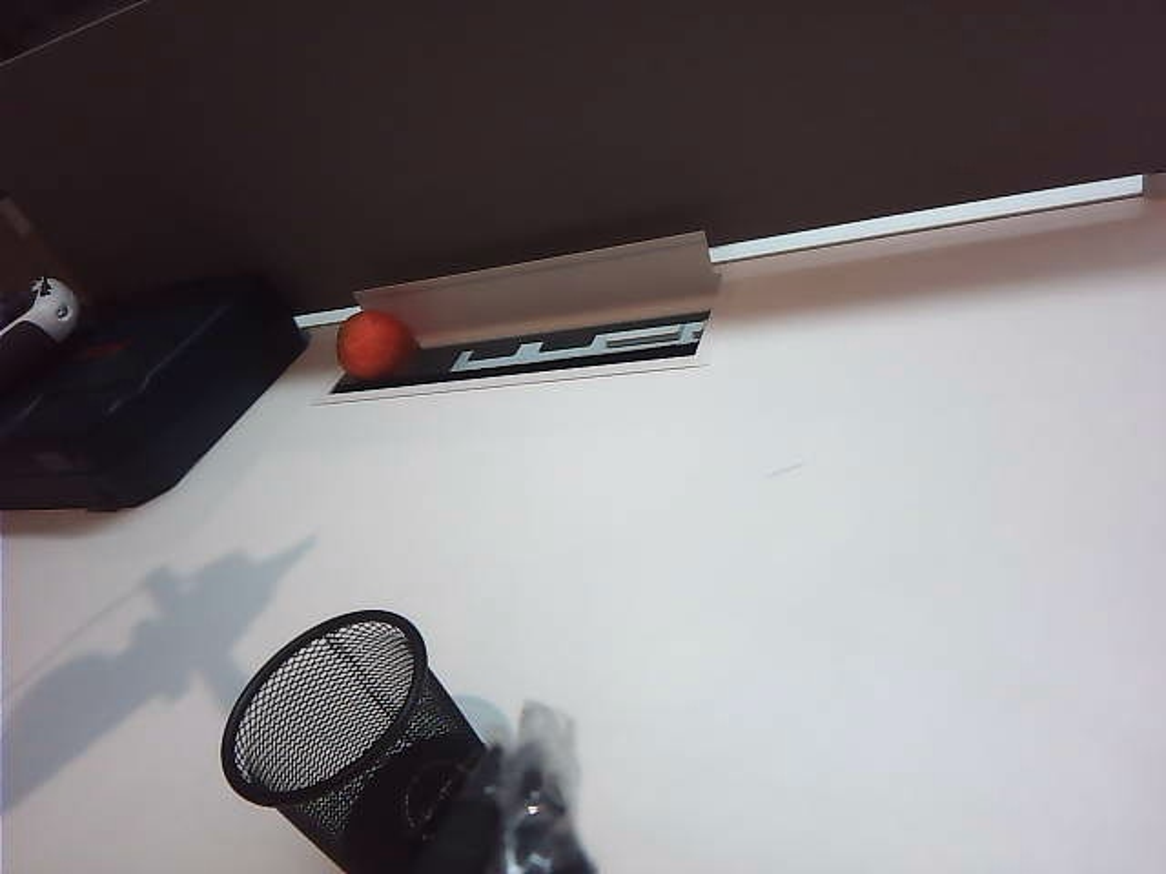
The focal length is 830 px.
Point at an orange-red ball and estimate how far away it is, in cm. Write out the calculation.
Position in the image: (374, 341)
Endpoints: (337, 345), (416, 345)
Size in pixels = 416 - 337 = 79 px
Real size ≈ 7.2 cm
Distance from the camera = focal length * real size / size in pixels = 830 * 7.2 / 79 = 75.6 cm
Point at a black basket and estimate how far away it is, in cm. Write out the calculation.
Position in the image: (347, 738)
Endpoints: (264, 664), (448, 798)
Size in pixels = sqrt((448 - 264)^2 + (798 - 664)^2) = 228 px
Real size ≈ 10.1 cm
Distance from the camera = focal length * real size / size in pixels = 830 * 10.1 / 228 = 36.8 cm
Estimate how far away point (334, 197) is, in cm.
79.1
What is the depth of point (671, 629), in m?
0.439
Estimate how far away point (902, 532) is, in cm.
43.8
